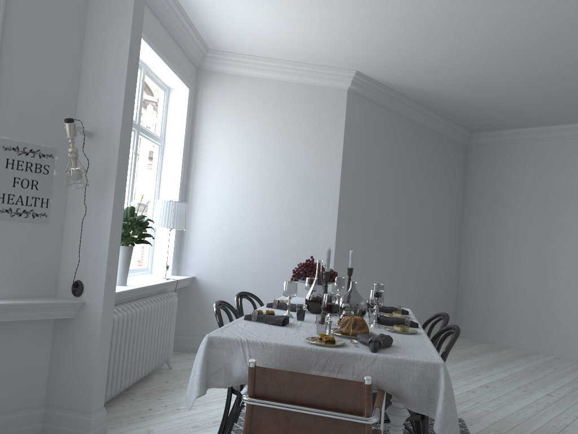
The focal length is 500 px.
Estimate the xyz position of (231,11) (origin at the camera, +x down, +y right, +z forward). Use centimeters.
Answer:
(-188, -53, 458)

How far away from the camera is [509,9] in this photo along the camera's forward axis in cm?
412

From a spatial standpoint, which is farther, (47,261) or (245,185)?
(245,185)

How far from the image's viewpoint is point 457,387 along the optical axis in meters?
4.99

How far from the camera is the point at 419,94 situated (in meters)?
6.47

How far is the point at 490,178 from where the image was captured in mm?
8087

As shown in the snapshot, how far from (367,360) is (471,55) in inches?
158

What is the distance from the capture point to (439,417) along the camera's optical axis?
6.59 ft

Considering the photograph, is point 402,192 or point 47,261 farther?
point 402,192

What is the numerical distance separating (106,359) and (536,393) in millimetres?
4195

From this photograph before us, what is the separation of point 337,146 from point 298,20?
5.46 ft

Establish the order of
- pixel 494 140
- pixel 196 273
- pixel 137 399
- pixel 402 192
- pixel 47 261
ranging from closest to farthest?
pixel 47 261 → pixel 137 399 → pixel 196 273 → pixel 402 192 → pixel 494 140

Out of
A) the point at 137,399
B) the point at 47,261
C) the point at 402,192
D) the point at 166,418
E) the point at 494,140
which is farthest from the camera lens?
the point at 494,140

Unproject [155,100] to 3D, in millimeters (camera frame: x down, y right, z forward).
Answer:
(-1218, -1395, 5233)

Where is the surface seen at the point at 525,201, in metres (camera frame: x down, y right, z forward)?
(-0.24, 3.64, 7.69)

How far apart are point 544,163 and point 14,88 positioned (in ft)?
23.6

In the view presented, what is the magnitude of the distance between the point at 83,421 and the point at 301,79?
4.22 metres

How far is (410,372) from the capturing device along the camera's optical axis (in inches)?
82.6

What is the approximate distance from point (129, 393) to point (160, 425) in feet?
2.35

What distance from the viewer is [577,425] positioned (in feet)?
13.4

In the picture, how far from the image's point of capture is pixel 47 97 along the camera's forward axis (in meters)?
2.99

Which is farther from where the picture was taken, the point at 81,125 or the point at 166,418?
the point at 166,418

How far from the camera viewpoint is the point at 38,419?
118 inches
